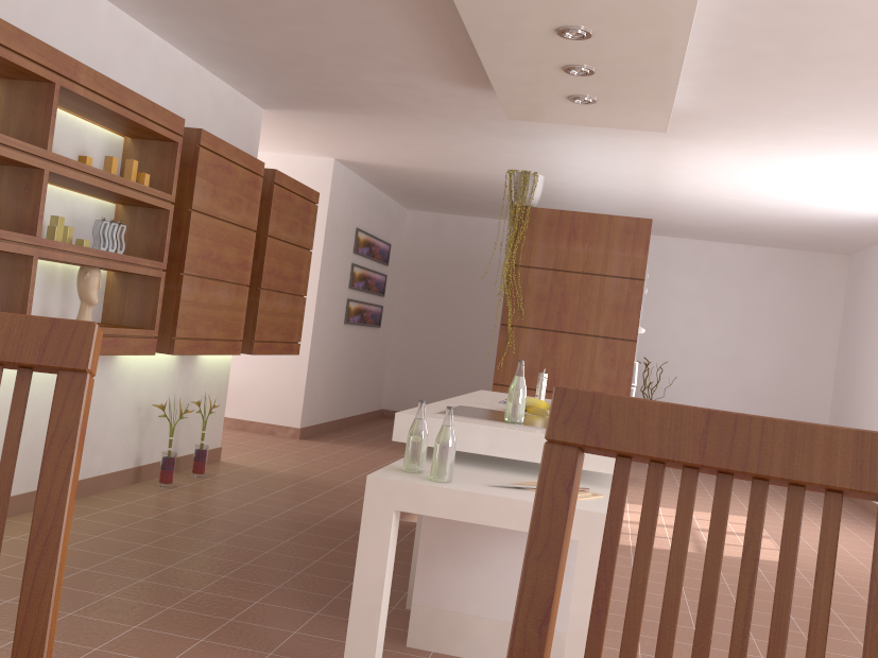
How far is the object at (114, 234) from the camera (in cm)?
446.9
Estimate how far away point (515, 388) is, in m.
3.417
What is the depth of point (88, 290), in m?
4.297
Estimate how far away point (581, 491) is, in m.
2.972
